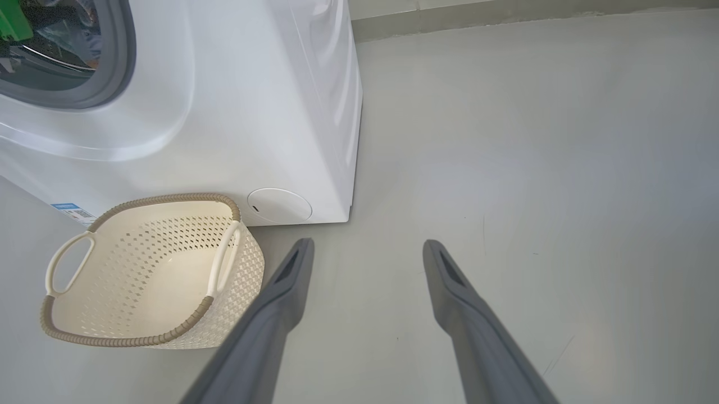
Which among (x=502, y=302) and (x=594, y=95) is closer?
(x=502, y=302)

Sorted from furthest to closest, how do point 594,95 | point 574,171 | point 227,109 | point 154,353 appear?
1. point 594,95
2. point 574,171
3. point 154,353
4. point 227,109

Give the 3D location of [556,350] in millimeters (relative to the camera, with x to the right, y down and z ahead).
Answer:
(236, 178, 320)

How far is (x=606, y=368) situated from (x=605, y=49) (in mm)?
793

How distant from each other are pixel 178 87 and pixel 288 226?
0.283m

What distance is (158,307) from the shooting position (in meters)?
0.468

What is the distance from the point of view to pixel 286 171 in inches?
15.08

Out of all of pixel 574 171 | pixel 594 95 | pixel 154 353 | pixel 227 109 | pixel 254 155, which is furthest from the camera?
pixel 594 95

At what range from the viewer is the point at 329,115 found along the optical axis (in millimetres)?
384

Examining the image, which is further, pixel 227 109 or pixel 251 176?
pixel 251 176

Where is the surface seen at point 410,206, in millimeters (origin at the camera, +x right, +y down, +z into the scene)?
(91, 8, 493)

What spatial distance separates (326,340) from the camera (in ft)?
1.244

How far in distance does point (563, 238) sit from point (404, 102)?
46.0 cm

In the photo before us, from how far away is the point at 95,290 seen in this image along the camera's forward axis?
0.418m

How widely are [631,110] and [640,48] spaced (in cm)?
29.6

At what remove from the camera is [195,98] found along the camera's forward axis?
0.973ft

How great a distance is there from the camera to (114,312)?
0.438 meters

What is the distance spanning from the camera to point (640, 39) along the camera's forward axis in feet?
2.253

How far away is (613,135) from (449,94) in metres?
0.341

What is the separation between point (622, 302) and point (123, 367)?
0.719 metres

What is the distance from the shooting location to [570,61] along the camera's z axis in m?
0.679

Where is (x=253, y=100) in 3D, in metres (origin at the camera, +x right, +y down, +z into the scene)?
(-0.114, -0.110, 0.294)

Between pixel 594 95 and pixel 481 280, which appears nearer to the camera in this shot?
pixel 481 280
